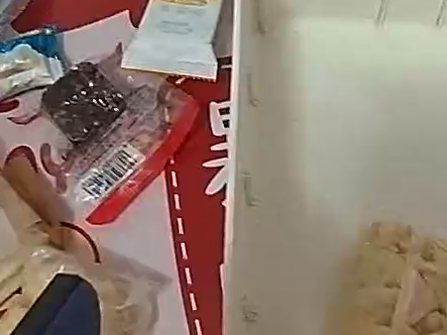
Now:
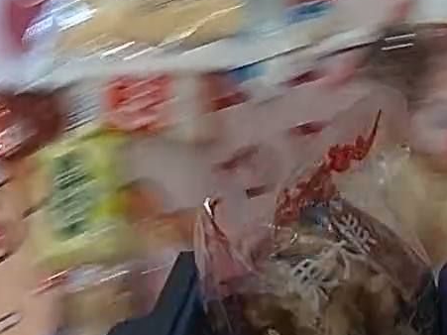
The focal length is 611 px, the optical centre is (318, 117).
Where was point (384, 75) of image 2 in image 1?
[63, 119]
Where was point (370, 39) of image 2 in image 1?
[57, 79]
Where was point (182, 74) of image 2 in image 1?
out of view
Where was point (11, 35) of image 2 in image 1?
out of view
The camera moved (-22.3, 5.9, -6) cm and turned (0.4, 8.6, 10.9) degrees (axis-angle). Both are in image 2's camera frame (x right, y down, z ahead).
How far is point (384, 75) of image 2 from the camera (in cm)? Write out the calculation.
In image 1: (63, 119)
Lens distortion: too large to triangulate
Depth by eye ~ 34.9 cm
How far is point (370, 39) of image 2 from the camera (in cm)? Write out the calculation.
In image 1: (57, 79)
Lens distortion: too large to triangulate
Depth by eye ~ 35.3 cm
